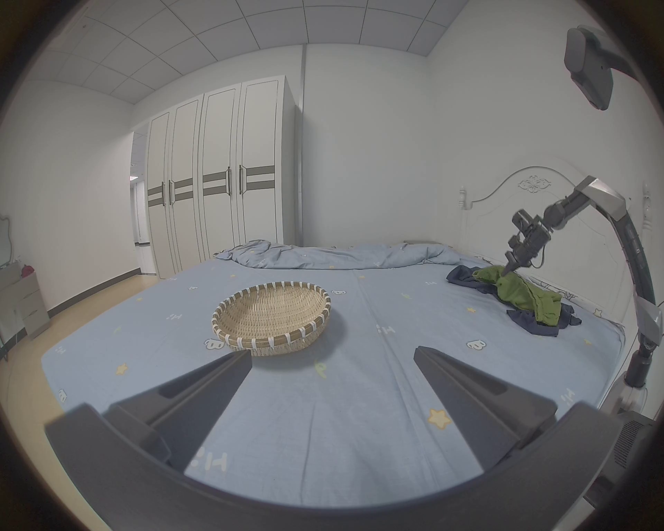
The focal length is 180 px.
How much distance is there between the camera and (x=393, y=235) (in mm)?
1895

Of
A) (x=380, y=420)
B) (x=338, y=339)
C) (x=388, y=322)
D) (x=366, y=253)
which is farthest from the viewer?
(x=366, y=253)

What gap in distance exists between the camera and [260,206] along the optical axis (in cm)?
132.8

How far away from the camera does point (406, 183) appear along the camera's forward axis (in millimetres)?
1737

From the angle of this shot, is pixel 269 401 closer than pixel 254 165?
Yes

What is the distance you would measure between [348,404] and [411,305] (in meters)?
0.389

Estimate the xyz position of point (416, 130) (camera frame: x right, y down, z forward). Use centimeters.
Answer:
(91.7, -146.9, 155.3)

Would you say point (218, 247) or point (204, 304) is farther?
point (218, 247)

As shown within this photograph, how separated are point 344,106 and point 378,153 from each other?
63.6cm

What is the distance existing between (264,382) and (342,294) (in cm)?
40.2

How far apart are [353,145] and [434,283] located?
162.3 cm

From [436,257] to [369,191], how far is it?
3.511 feet

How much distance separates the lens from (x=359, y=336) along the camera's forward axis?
39.6 cm

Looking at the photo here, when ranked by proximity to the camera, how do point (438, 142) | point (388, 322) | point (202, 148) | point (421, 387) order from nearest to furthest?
1. point (421, 387)
2. point (388, 322)
3. point (202, 148)
4. point (438, 142)

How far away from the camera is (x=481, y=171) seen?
1.006m

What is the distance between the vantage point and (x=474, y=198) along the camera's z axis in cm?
113.3

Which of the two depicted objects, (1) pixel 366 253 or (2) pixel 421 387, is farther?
(1) pixel 366 253

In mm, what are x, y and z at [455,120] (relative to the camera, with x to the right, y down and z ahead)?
(1150, -1362, 1170)

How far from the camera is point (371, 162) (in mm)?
1682

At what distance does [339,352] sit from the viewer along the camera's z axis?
0.348m

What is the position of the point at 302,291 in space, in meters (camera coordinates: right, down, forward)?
(-0.086, 0.074, 0.512)

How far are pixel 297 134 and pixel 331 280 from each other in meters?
1.684

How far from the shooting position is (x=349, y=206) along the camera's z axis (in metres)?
1.816
